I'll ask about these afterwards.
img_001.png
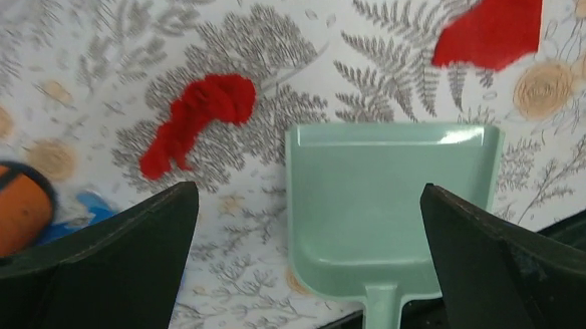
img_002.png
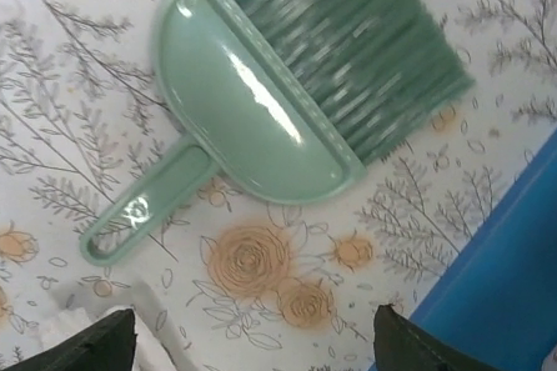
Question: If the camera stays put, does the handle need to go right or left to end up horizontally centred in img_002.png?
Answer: right

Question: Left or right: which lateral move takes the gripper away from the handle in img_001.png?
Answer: left

